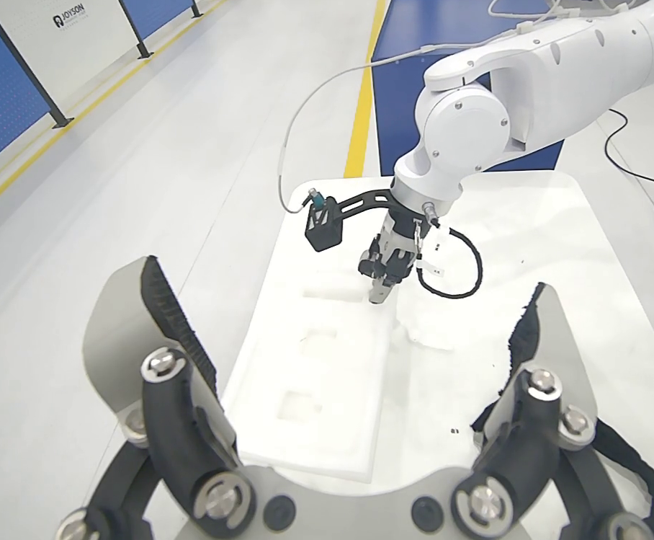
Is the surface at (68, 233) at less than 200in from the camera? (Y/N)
Y
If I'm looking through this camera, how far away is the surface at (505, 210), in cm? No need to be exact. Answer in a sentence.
The range from the camera to the surface at (505, 210) is 63cm.
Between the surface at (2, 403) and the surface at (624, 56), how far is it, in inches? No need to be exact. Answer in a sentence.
Taking depth into account, the surface at (624, 56) and the surface at (2, 403) are 76in apart.
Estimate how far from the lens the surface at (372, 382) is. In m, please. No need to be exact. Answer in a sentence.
The surface at (372, 382) is at a depth of 0.44m.
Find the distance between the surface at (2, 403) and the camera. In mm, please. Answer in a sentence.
The distance between the lens and the surface at (2, 403) is 1304mm.
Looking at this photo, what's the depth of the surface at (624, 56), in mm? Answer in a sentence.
The surface at (624, 56) is at a depth of 248mm.
